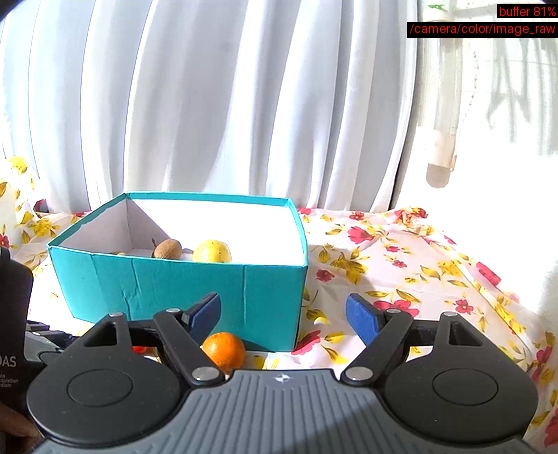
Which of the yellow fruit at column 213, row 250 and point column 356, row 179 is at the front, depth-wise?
The yellow fruit at column 213, row 250, I think.
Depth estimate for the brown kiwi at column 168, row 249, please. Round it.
Roughly 37cm from the viewpoint.
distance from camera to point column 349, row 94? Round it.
Around 54cm.
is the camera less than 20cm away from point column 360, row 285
Nope
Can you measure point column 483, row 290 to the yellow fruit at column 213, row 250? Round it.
About 47cm apart.
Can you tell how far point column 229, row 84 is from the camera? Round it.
It's about 50cm away.
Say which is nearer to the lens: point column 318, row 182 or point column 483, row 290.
Point column 483, row 290, I think.
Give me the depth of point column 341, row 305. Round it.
34cm from the camera.
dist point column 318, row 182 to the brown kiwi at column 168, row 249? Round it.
Looks like 41cm.
